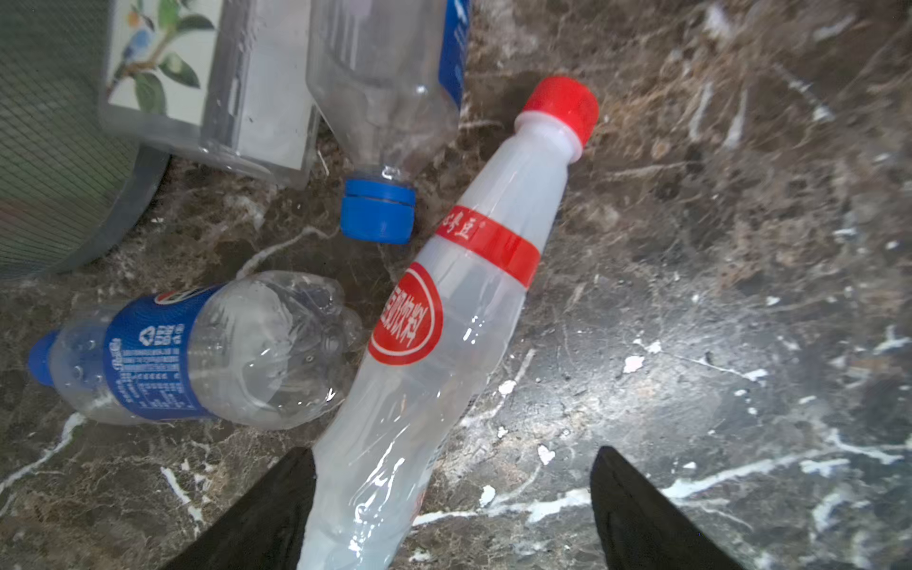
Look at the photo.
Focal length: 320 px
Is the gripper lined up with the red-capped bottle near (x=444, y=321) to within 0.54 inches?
no
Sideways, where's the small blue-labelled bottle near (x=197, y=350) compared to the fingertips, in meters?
left by 0.093 meters
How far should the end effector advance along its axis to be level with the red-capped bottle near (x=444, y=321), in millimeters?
~33 millimeters
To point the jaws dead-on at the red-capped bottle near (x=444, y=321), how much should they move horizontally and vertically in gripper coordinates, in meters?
left by 0.001 meters and up by 0.027 meters
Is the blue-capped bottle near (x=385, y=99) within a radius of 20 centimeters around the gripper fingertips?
yes
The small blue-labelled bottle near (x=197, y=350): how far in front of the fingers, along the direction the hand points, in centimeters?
~3.5 centimeters
